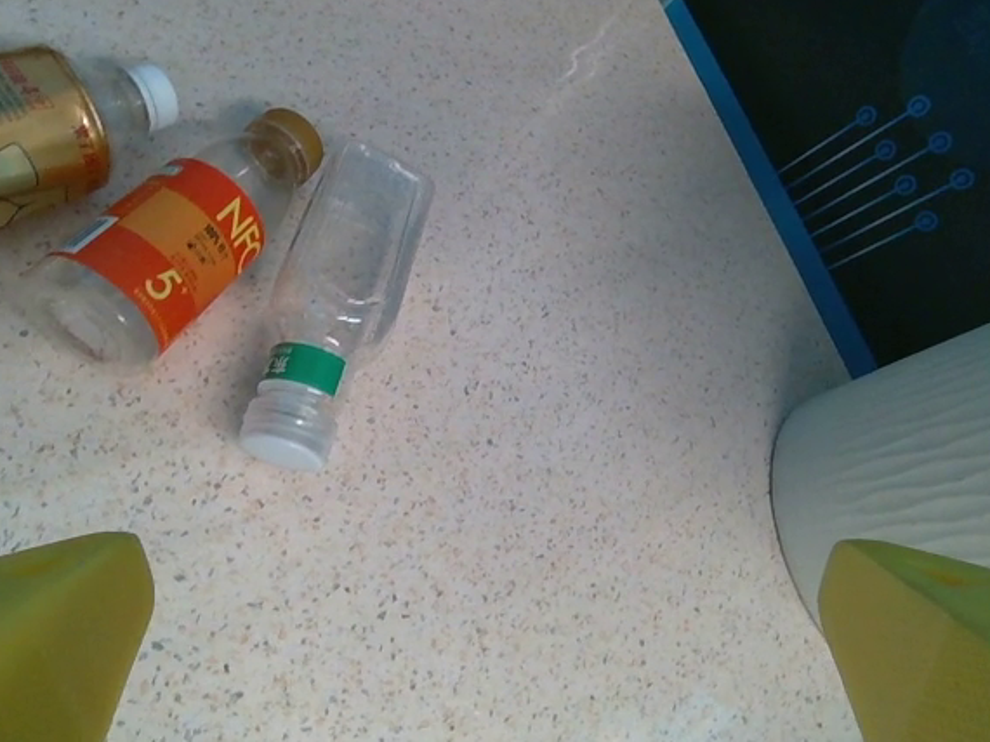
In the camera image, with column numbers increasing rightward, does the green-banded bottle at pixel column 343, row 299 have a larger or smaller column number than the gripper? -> smaller
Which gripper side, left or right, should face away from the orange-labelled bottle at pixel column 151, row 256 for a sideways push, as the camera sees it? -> right
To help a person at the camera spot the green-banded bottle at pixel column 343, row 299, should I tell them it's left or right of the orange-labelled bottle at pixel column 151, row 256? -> right
